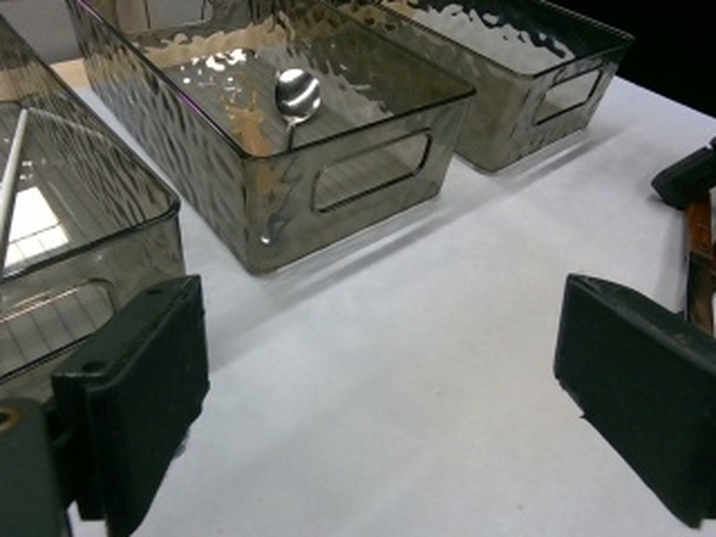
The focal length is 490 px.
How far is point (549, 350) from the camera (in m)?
0.252
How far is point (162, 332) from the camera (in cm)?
7.6
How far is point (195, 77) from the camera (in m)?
0.408
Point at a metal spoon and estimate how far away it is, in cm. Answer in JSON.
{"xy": [296, 83], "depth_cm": 36.0}
